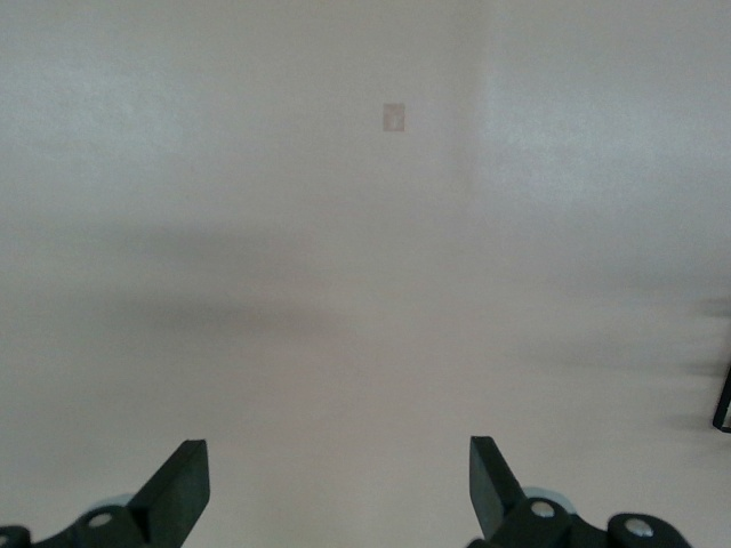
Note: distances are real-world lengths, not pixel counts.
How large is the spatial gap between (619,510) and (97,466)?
2.302 feet

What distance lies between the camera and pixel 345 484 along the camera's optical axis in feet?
1.923

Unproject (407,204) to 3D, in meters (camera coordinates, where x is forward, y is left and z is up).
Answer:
(0.508, -0.044, 0.085)

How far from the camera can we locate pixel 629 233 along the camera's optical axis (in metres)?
0.511

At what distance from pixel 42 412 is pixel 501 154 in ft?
2.154

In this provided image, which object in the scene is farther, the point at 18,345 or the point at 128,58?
the point at 18,345

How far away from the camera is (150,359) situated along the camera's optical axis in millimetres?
552

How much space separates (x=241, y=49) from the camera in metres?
0.475

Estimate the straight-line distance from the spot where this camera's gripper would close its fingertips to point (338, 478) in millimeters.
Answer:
468

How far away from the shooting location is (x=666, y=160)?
49.3 centimetres

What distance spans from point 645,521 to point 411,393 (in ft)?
1.545

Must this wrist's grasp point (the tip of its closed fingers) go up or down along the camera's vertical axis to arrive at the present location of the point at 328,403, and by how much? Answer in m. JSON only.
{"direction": "down", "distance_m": 0.096}

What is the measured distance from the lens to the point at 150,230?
1.698ft

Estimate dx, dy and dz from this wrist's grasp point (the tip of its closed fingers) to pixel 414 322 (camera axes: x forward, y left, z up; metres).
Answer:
(0.373, -0.065, 0.009)

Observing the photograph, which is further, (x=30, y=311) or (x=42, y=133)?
(x=30, y=311)

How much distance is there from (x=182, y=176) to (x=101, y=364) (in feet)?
0.862

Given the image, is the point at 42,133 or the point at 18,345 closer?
the point at 42,133

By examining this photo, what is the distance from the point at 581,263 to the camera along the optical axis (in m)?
0.519

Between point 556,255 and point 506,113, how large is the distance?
0.564ft

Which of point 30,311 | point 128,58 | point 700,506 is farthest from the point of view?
point 700,506

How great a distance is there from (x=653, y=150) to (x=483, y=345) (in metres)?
0.292

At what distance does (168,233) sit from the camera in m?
0.518

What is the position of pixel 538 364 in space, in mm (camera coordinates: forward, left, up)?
(547, -210, -106)

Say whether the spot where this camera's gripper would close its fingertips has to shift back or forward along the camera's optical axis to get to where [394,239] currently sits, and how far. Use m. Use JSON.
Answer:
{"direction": "forward", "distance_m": 0.352}

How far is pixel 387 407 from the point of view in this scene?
22.10 inches

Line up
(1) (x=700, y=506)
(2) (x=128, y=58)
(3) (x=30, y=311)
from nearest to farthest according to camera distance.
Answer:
(2) (x=128, y=58) < (3) (x=30, y=311) < (1) (x=700, y=506)

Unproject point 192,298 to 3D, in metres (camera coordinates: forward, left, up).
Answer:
(0.535, 0.214, -0.024)
